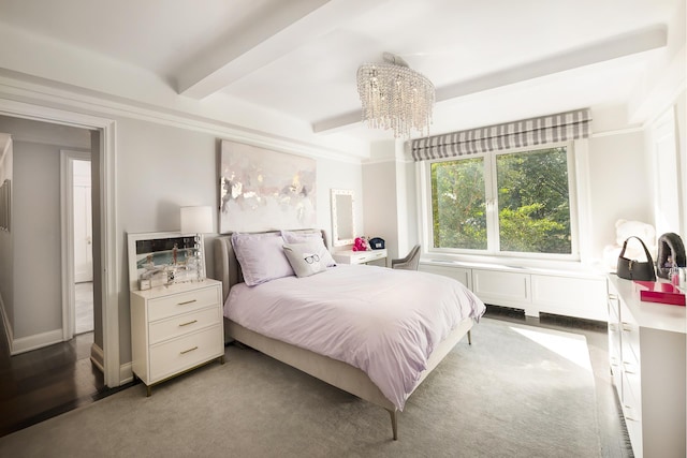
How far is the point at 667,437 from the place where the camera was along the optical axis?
131 cm

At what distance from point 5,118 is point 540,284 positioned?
5.68 m

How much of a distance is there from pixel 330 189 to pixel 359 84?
2.32m

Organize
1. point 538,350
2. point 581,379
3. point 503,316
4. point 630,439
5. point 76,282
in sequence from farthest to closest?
point 76,282 > point 503,316 > point 538,350 > point 581,379 > point 630,439

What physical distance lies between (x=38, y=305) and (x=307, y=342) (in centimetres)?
316

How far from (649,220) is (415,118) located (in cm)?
286

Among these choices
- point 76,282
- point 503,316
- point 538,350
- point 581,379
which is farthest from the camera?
point 76,282

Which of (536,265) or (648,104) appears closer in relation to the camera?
(648,104)

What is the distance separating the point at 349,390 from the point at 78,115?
9.29 ft

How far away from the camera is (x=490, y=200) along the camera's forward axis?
4.36 metres

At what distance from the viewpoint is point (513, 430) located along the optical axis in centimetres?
184

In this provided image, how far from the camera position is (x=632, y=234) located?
3062 mm

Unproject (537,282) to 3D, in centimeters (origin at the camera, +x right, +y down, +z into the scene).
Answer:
(238, 66, 375)

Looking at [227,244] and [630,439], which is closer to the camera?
[630,439]

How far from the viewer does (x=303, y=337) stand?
2174mm

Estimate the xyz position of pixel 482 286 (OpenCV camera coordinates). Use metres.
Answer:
(1.87, 0.78, 4.12)

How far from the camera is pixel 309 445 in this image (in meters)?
1.75

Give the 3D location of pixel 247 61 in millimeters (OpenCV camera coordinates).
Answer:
(-674, -1174, 2141)

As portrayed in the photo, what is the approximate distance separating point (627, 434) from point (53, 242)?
516 centimetres

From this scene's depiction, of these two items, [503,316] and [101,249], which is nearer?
[101,249]

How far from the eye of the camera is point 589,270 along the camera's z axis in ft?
11.8

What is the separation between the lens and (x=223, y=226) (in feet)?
10.5

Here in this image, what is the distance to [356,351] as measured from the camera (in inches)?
72.3
